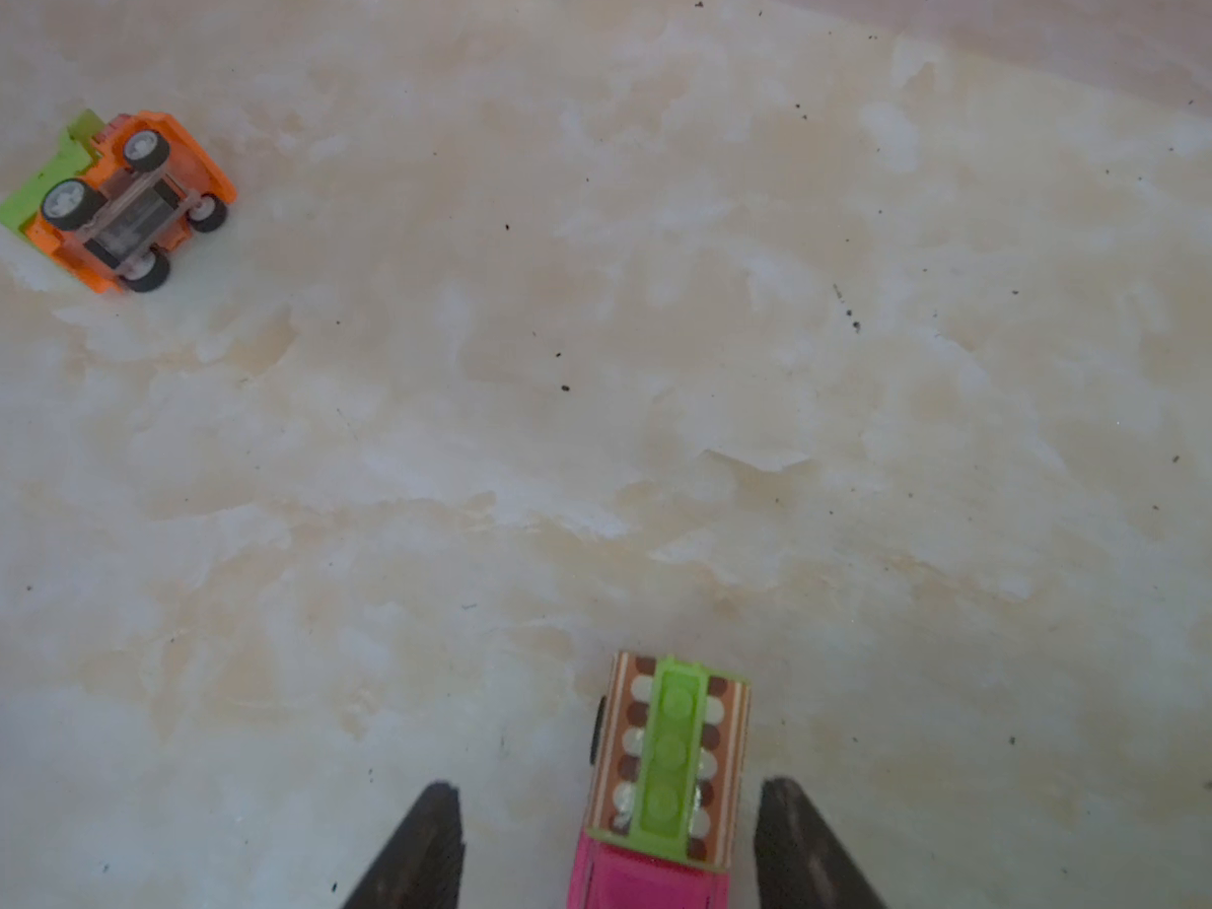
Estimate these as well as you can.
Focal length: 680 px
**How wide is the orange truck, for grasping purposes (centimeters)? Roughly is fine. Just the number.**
5

